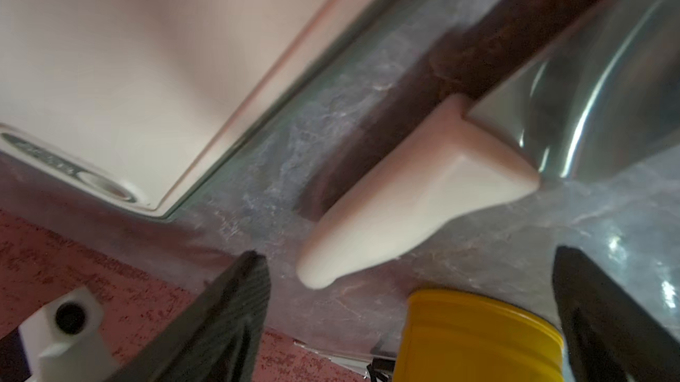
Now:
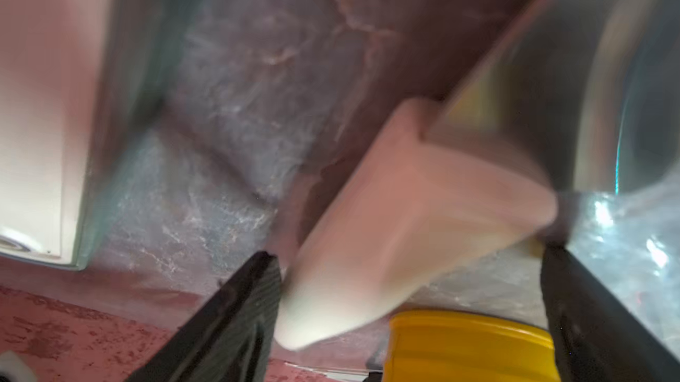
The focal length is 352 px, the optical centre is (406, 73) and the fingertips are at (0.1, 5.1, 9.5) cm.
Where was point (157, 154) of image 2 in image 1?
[273, 137]
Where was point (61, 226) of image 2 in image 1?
[176, 185]
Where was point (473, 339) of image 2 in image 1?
[480, 316]
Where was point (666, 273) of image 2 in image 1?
[636, 268]
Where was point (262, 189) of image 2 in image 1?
[338, 171]
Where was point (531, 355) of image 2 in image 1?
[528, 335]
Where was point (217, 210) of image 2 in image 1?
[296, 184]
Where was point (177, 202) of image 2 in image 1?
[267, 174]
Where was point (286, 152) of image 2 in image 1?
[367, 145]
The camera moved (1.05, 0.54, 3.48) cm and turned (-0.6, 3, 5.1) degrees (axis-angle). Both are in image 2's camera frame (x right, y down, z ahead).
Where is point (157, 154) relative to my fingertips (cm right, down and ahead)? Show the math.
Match in image 1: (273, 137)
Lens distortion: small
Corrected for the turn = (273, 137) rotated by (0.6, -3, -5.1) degrees = (258, 147)
Shift in x = 258 − 157 = 101 px
Pixels from centre = 258 − 406 = -148 px
Depth = (focal length × move right − pixels from centre × move ahead) ÷ shift = (352 × 1.05 − (-148) × 3.48) ÷ 101 = (369.6 − (-515.04)) ÷ 101 = 884.64 ÷ 101 = 8.8 cm
Right of the camera = (x − centre x) × depth ÷ focal length = (157 − 406) × 8.8 ÷ 352 = -6.2 cm
Down from the camera = (y − centre y) × depth ÷ focal length = (154 − 73) × 8.8 ÷ 352 = 2.0 cm
From the fingertips = (right, down, depth) − fingertips = (-6.2, 2.0, 8.8) − (0.1, 5.1, 9.5) = (-6.3, -3.1, -0.7) cm
Between the fingers? no
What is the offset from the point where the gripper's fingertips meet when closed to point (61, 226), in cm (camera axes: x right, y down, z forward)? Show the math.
Match in image 1: (176, 185)
Lens distortion: small
Corrected for the turn = (176, 185) rotated by (0.6, -3, -5.1) degrees = (161, 206)
Shift in x = 161 − 61 = 100 px
Pixels from centre = 161 − 406 = -245 px
Depth = (focal length × move right − pixels from centre × move ahead) ÷ shift = (352 × 1.05 − (-245) × 3.48) ÷ 100 = (369.6 − (-852.6)) ÷ 100 = 1222.2 ÷ 100 = 12.2 cm
Right of the camera ≈ -12.0 cm
Down from the camera ≈ 5.0 cm
From the fingertips = (right, down, depth) − fingertips = (-12.0, 5.0, 12.2) − (0.1, 5.1, 9.5) = (-12.1, -0.1, 2.7) cm
Between the fingers? no
